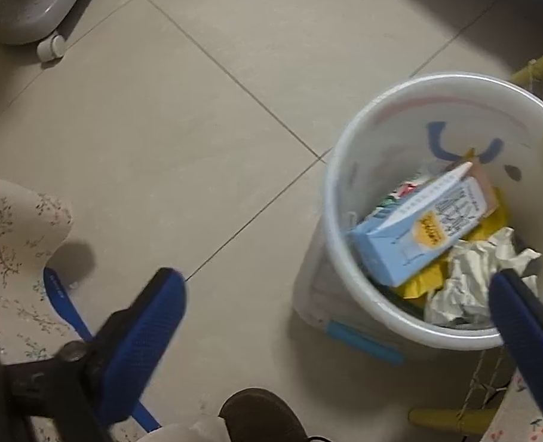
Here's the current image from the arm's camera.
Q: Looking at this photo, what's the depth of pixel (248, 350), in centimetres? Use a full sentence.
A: Pixel (248, 350) lies at roughly 48.8 centimetres from the camera.
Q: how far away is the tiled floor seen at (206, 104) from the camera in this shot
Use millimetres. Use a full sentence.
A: The range from the camera to the tiled floor seen at (206, 104) is 589 millimetres.
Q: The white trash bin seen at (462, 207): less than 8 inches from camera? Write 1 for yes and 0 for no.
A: 0
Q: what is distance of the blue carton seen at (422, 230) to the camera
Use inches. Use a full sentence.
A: The blue carton seen at (422, 230) has a depth from the camera of 9.8 inches.
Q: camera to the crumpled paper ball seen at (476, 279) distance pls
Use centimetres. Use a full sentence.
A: The crumpled paper ball seen at (476, 279) has a depth from the camera of 23.3 centimetres.
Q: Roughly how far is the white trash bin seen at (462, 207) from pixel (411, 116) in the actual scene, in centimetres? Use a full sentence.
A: The estimated distance from pixel (411, 116) to the white trash bin seen at (462, 207) is 8.2 centimetres.
